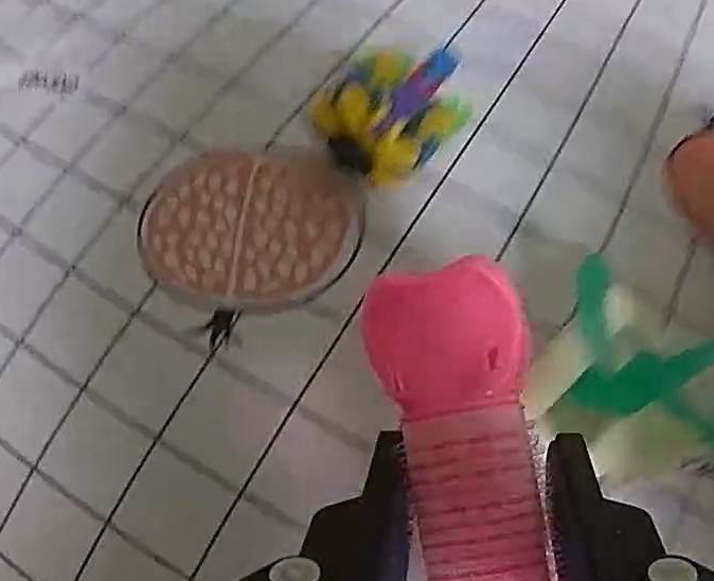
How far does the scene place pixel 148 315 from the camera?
0.631 feet

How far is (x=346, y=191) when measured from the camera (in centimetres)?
21.1

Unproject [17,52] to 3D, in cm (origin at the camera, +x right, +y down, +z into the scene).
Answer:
(-14.9, -9.8, 23.9)

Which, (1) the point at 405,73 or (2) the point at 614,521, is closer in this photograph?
(2) the point at 614,521

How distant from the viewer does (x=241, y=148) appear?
21.8 centimetres

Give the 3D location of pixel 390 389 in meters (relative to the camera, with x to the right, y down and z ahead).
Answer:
(0.005, 0.016, 0.108)

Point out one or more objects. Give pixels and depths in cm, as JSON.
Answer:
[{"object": "pink hair roller", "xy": [488, 577], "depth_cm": 9.9}]

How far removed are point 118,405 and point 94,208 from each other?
68 millimetres

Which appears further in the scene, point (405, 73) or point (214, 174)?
point (214, 174)

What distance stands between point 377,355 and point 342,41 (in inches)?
6.62

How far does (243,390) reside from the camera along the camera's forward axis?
0.184 metres

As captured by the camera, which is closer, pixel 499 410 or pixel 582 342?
pixel 499 410

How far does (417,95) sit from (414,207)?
39mm

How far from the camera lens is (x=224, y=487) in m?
0.172

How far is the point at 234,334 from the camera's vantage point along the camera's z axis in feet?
0.626

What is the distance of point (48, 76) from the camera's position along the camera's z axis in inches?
9.14

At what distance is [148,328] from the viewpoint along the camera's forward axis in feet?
0.626

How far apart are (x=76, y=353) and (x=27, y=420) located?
0.026 meters
